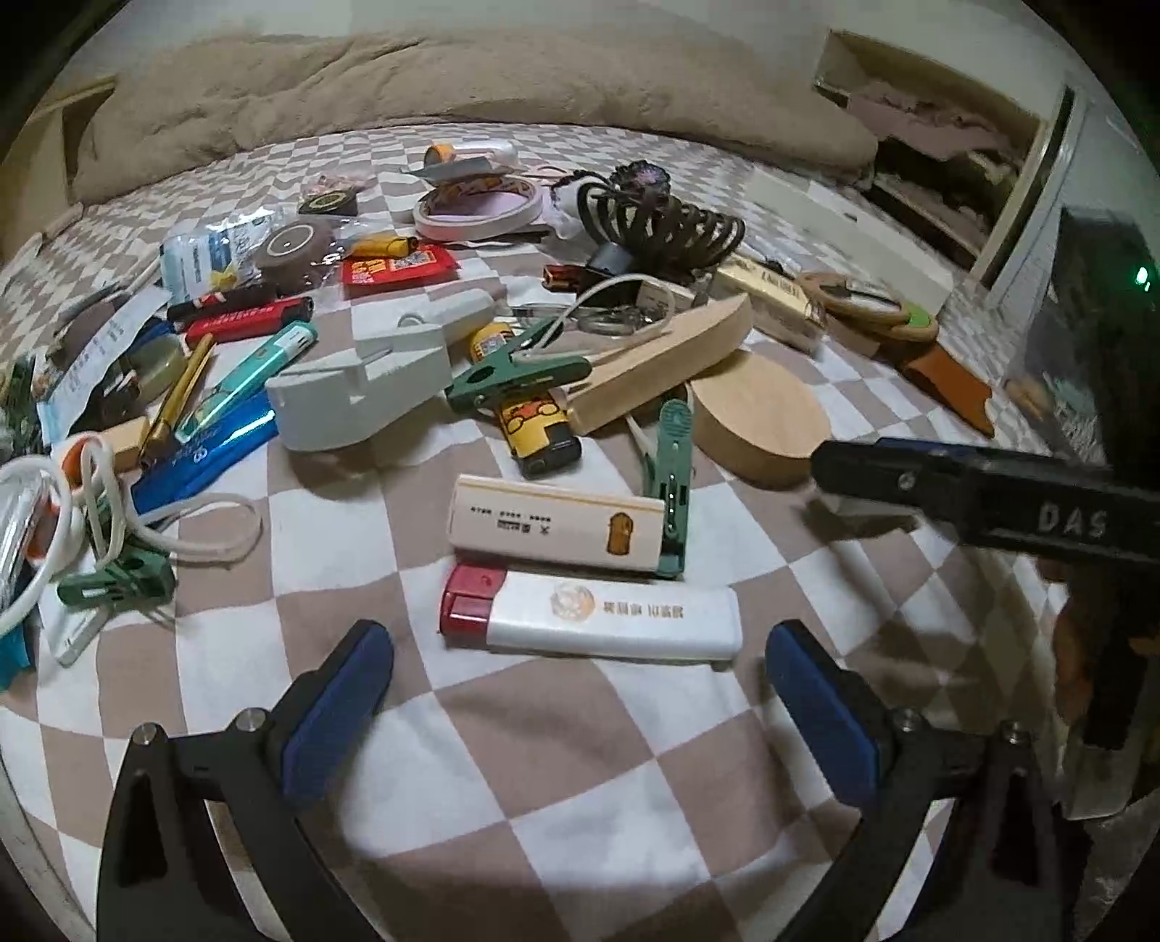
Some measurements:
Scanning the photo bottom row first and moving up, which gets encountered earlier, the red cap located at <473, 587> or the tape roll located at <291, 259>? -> The red cap
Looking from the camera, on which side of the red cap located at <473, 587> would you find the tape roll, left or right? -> Left
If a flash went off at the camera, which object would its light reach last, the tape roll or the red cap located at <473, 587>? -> The tape roll
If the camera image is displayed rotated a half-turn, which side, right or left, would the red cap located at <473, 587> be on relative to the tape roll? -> Left
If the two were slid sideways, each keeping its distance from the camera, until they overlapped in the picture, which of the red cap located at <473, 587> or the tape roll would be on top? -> The red cap
